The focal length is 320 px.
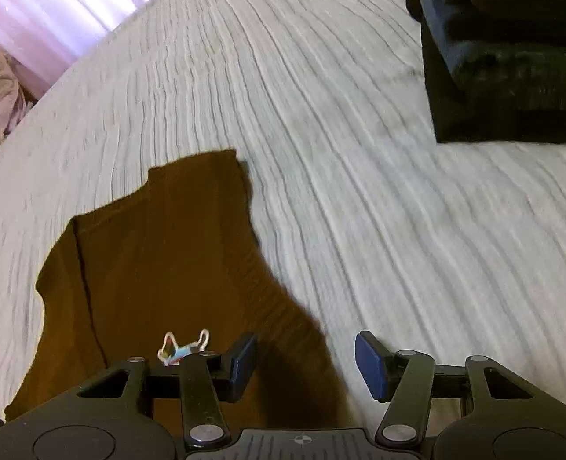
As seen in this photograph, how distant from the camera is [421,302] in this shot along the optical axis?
0.162 meters

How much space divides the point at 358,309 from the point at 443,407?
0.247ft

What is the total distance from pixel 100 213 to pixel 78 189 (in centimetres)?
11.6

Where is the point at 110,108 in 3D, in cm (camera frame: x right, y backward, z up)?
(-29.5, -46.9, 21.0)

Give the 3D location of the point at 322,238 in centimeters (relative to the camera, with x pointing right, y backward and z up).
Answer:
(2.5, -20.5, -0.5)

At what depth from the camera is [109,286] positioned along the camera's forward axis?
10.72 inches

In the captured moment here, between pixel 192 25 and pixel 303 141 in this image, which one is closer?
pixel 303 141

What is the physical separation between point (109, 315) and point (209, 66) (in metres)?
0.315

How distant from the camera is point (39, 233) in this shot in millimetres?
418

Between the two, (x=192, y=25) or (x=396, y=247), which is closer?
(x=396, y=247)

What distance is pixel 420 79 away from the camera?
0.741 ft

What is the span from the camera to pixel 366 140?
0.222 metres

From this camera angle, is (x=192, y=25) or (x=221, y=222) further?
(x=192, y=25)

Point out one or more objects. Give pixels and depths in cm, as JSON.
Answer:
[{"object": "bed cover", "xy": [392, 228], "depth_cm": 18.8}]

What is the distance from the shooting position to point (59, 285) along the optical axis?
31.7cm

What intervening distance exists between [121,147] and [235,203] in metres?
0.244

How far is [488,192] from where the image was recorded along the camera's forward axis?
0.169 meters

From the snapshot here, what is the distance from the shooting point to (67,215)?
0.384m
